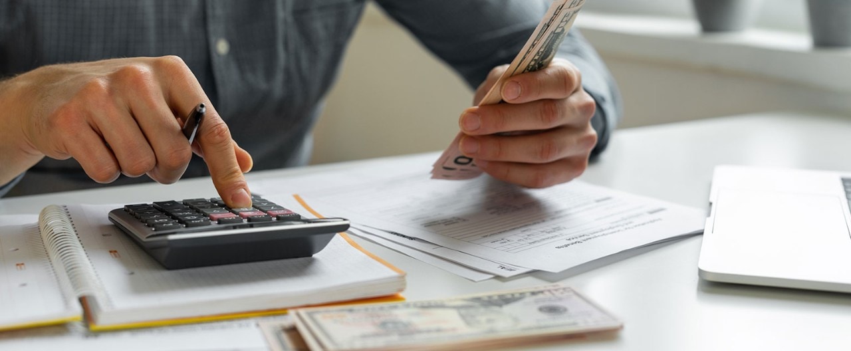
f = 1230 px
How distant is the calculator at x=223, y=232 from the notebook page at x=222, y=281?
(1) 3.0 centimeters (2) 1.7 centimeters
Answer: (1) 3.0 centimeters
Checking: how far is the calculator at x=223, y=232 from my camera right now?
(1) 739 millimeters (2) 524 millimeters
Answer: (1) 739 millimeters
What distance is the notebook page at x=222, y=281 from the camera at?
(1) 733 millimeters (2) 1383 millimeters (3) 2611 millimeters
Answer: (1) 733 millimeters
